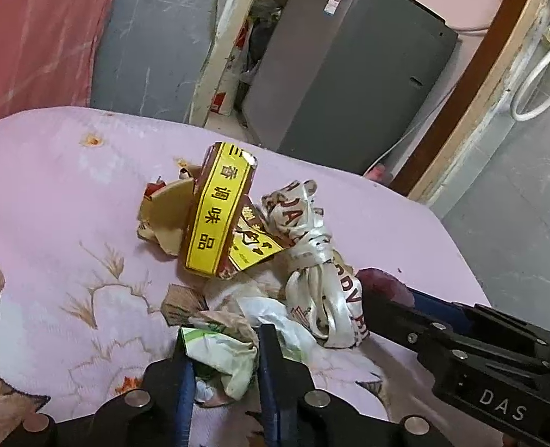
Does point 444,86 fall at a range of less than 23 in from the camera?
no
how far away is point 347,120 from the camera in this shot
Use inches.
45.9
Along the viewing direction, how far away is point 211,52? Use inches.
22.8
